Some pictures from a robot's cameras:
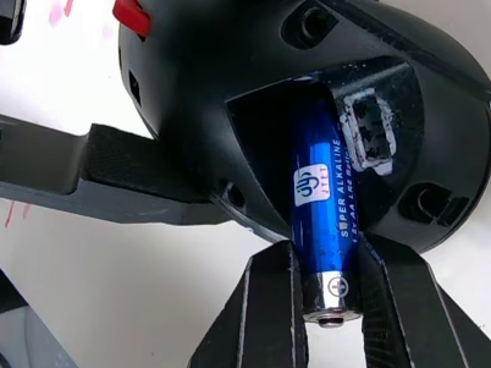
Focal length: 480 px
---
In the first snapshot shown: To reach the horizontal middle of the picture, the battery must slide left.
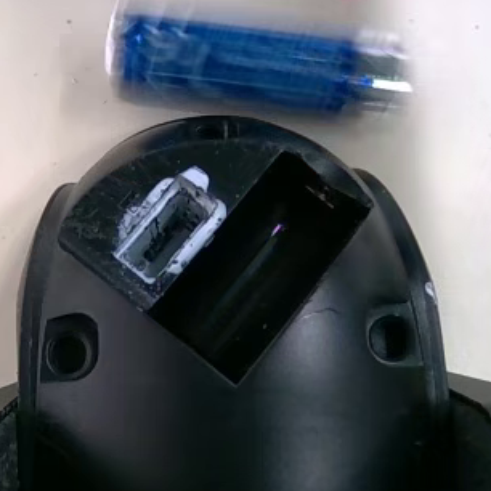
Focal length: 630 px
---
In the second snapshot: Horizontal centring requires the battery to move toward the right.
